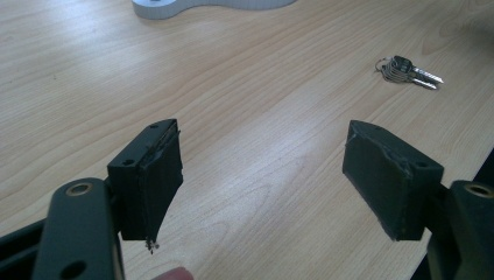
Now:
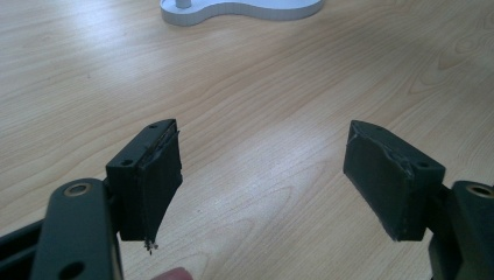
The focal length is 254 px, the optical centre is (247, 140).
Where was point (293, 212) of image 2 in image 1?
[270, 212]
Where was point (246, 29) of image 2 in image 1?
[223, 21]
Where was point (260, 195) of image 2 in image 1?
[236, 196]
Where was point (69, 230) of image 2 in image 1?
on the gripper
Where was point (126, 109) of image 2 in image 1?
[95, 111]
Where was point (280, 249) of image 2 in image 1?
[257, 251]
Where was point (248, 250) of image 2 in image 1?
[224, 255]
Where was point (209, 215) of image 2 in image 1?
[182, 220]
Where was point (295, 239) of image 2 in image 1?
[273, 241]
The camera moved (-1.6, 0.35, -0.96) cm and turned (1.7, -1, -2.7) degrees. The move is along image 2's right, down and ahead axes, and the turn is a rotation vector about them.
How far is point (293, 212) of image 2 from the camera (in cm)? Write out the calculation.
Match in image 1: (270, 212)
Lens distortion: small
Corrected for the turn = (270, 212) rotated by (-1.7, 1, 2.7) degrees = (271, 221)
Shift in x = 271 − 293 = -22 px
Pixels from centre = 271 − 247 = 24 px
Depth = (focal length × move right − pixels from centre × move ahead) ÷ shift = (254 × (-1.6) − 24 × (-0.96)) ÷ (-22) = (-406.4 − (-23.04)) ÷ (-22) = -383.36 ÷ (-22) = 17.4 cm
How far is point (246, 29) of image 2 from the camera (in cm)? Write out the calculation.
Match in image 1: (223, 21)
Lens distortion: small
Corrected for the turn = (223, 21) rotated by (-1.7, 1, 2.7) degrees = (233, 29)
Shift in x = 233 − 246 = -13 px
Pixels from centre = 233 − 247 = -14 px
Depth = (focal length × move right − pixels from centre × move ahead) ÷ shift = (254 × (-1.6) − (-14) × (-0.96)) ÷ (-13) = (-406.4 − 13.44) ÷ (-13) = -419.84 ÷ (-13) = 32.3 cm
